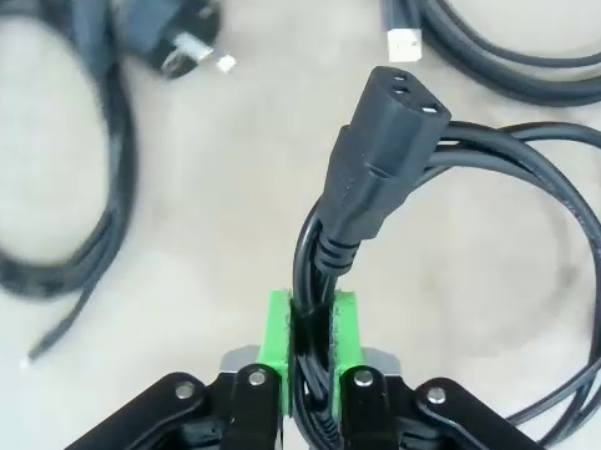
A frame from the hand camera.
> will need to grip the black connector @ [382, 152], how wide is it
2.1 cm
